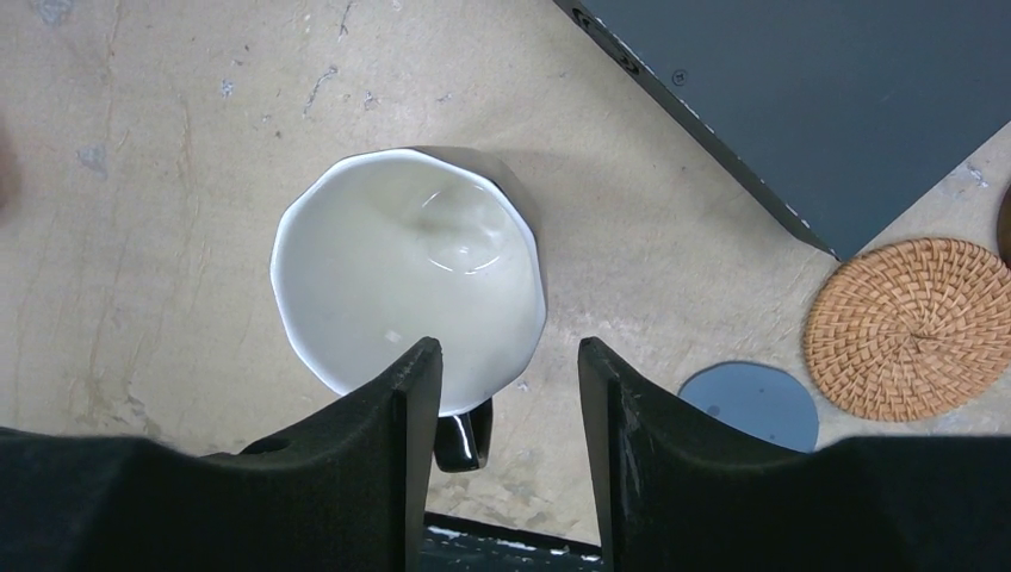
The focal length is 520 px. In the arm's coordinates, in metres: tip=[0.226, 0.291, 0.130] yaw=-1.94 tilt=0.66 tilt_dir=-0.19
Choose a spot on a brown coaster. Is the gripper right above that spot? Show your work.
Brown coaster: pixel (907, 336)
Spot straight below the gripper: (514, 335)
Gap right in the picture ≈ 0.180 m
Gap up in the picture ≈ -0.030 m
Picture right, in the arm's axes = (cos(yaw), sin(yaw)) = (cos(-1.94), sin(-1.94)) = (-0.361, -0.933)
Picture up, in the arm's axes = (-sin(yaw), cos(yaw)) = (0.933, -0.361)
Move = gap right × picture right + gap up × picture up = 0.180 × (-0.361, -0.933) + (-0.030) × (0.933, -0.361) = (-0.093, -0.157) m
Goal = tip + move = (0.226, 0.291) + (-0.093, -0.157) = (0.133, 0.134) m
Length of the move = √((-0.093)² + (-0.157)²) = 0.182 m
Lined up (within 0.02 m)? 0.182 ≥ 0.02, so no
